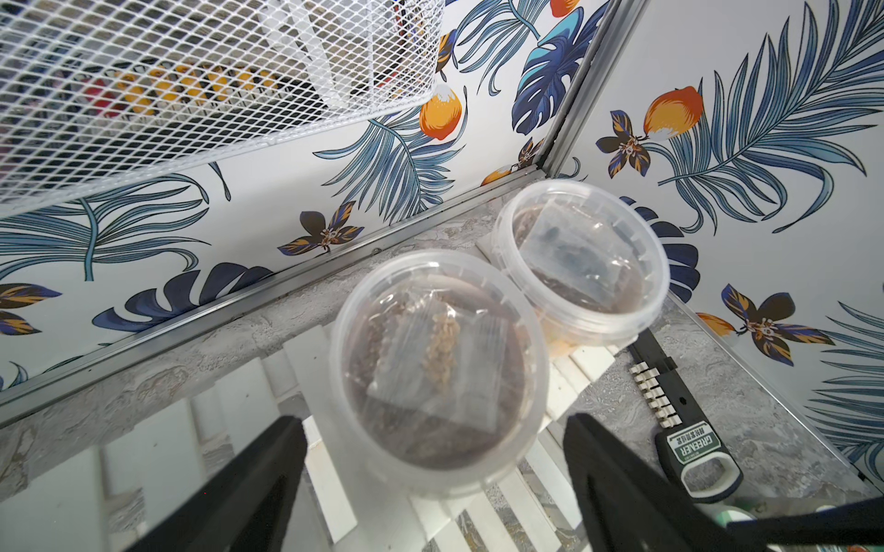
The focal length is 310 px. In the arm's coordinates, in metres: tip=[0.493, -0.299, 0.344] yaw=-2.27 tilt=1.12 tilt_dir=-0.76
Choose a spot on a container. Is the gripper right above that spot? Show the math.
Container: pixel (581, 254)
Where the gripper would land: (400, 487)
Offset right in the image ≈ 0.058 m
Offset up in the image ≈ 0.061 m
Image right, in the arm's axes = (cos(yaw), sin(yaw)) = (cos(-2.27), sin(-2.27)) = (-0.644, -0.765)
Image up, in the arm's axes = (-sin(yaw), cos(yaw)) = (0.765, -0.644)
Move = offset right * image right + offset up * image up = 0.058 * (-0.644, -0.765) + 0.061 * (0.765, -0.644) = (0.009, -0.084) m
Goal = tip + move = (0.493, -0.299) + (0.009, -0.084) = (0.502, -0.383) m
Distance to move = sqrt(0.009^2 + (-0.084)^2) = 0.084 m
Lined up (within 0.02 m)? 0.084 >= 0.02, so no
